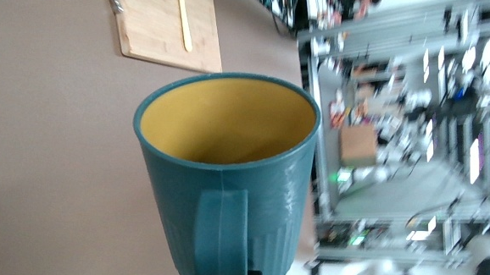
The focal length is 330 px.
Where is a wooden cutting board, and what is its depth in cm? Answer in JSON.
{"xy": [148, 21], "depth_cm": 55.3}
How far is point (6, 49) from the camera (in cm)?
34.5
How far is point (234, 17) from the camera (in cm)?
93.0
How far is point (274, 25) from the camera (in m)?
1.31
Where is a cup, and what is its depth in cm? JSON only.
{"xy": [227, 138], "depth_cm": 18.6}
